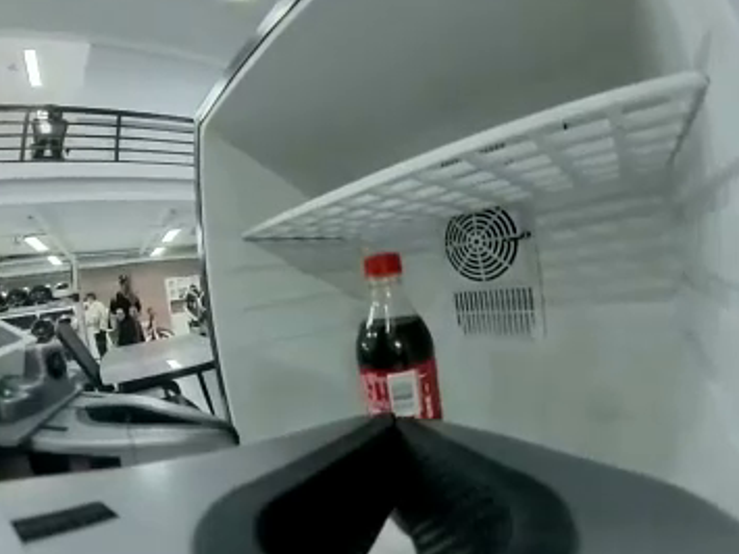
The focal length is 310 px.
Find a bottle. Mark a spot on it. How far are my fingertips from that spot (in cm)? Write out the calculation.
Where the fingertips would meet: pixel (390, 414), depth: about 10.7 cm
Bottle: pixel (398, 346), depth: about 22.5 cm
Ahead = object depth - fingertip depth = 22.5 - 10.7 = 11.8 cm
Right of the fingertips: about -0.1 cm
Down from the fingertips: about 0.6 cm
Distance = sqrt(ahead^2 + right^2 + down^2) = sqrt(11.8^2 + (-0.1)^2 + 0.6^2) = 11.8 cm
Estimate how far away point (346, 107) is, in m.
0.262
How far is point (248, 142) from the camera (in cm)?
29.8
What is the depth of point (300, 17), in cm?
17.0
